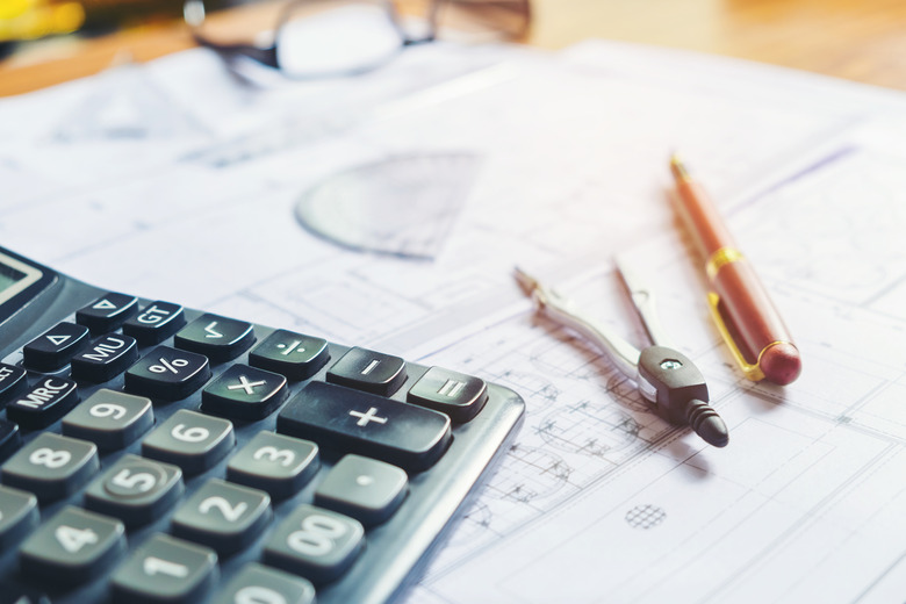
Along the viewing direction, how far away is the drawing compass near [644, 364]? 377 mm
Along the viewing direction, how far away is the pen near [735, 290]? 415 mm
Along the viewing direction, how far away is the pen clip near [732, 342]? 402 mm
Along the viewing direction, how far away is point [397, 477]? 319 mm
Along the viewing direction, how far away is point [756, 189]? 515 mm
